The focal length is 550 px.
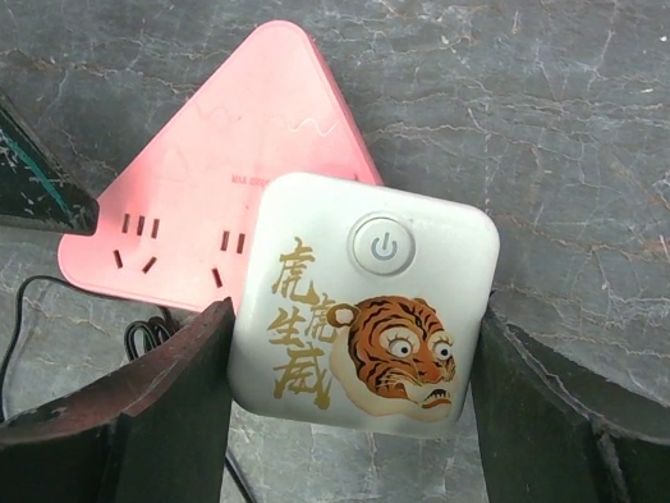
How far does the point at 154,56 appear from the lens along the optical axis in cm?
27.8

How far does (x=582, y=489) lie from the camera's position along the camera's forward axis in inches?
2.81

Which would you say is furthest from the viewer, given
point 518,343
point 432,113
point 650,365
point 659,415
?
point 432,113

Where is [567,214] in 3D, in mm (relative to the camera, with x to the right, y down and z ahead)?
(97, -16, 226)

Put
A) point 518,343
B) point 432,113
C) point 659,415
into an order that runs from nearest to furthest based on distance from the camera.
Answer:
point 659,415, point 518,343, point 432,113

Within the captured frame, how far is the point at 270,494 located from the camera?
0.716 ft

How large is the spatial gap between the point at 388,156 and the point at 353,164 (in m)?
0.047

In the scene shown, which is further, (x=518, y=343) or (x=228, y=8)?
(x=228, y=8)

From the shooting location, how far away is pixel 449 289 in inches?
4.78

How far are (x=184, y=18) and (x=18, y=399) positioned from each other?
19.5 centimetres

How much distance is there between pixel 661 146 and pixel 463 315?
6.42 inches

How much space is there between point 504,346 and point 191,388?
0.061 m

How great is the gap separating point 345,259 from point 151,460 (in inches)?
2.21

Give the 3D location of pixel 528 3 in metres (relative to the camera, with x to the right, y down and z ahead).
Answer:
(0.091, -0.116, 0.253)

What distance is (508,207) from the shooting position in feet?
0.758

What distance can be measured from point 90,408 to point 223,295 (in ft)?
0.427

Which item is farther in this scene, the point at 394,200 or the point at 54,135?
the point at 54,135

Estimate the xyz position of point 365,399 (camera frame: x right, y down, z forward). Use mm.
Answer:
(7, 33, 122)

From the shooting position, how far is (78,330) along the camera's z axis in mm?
248

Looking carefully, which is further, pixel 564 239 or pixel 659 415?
pixel 564 239

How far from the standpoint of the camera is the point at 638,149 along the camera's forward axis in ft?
0.747

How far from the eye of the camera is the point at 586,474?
0.230 feet

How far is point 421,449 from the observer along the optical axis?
213 millimetres
